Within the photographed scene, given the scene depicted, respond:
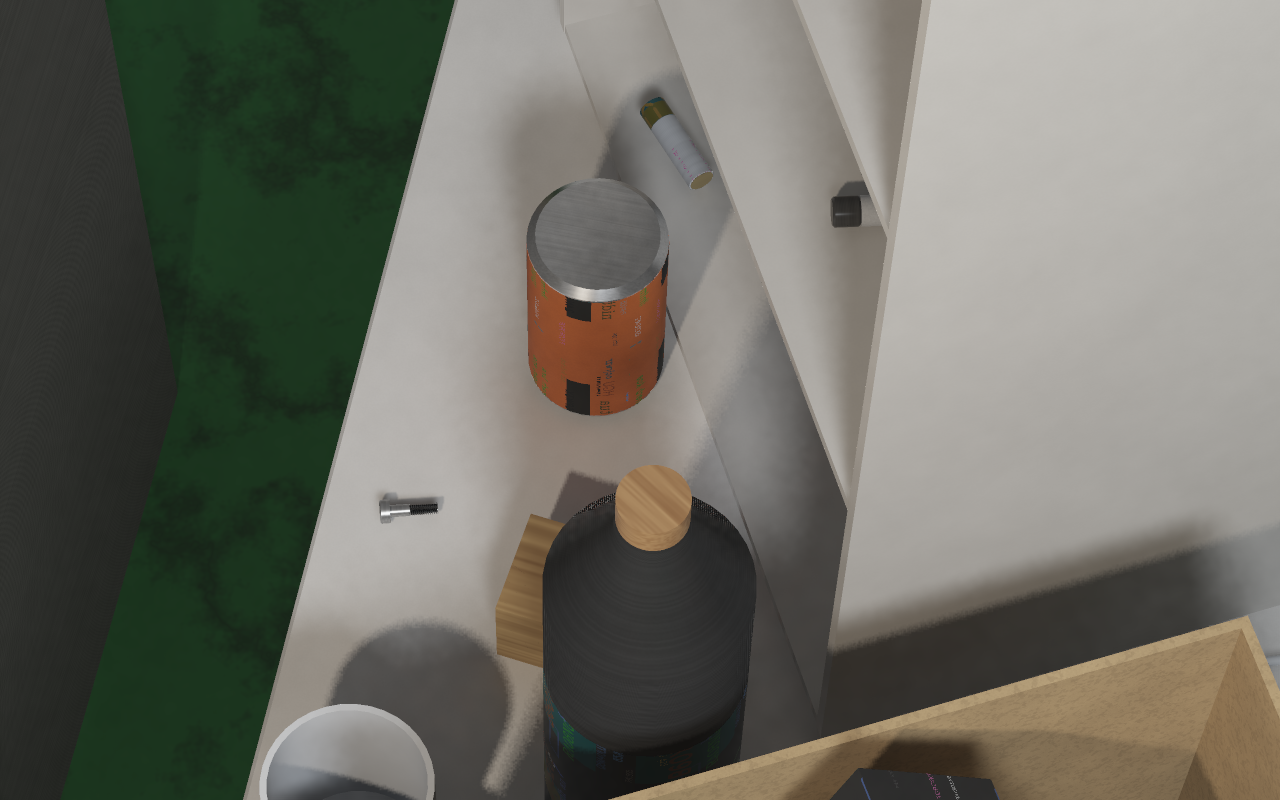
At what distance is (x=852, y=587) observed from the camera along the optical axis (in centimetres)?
168.4

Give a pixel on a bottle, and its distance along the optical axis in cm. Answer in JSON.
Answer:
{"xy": [644, 640], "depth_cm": 157.3}

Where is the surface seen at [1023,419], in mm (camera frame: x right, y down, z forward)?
(155, 8, 1588)

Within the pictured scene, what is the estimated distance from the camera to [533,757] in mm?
1820

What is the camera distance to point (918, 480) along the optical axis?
1.608m

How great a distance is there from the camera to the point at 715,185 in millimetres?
1958

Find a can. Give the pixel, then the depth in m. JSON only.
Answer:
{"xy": [596, 296], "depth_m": 1.797}

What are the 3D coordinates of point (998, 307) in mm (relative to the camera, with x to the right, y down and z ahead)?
(136, -35, 1492)

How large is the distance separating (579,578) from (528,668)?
26.9cm

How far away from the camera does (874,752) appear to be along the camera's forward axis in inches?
63.32

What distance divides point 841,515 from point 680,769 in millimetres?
238

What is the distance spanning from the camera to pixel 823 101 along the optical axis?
171.6 cm

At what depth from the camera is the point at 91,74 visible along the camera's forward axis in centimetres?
246.3

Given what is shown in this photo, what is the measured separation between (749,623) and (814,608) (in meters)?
0.252

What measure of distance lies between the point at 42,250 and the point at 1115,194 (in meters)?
1.119

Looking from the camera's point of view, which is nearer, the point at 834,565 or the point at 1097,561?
the point at 1097,561

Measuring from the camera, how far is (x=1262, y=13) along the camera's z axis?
1.356m

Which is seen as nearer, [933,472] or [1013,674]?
[933,472]

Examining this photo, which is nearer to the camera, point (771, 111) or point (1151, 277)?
point (1151, 277)
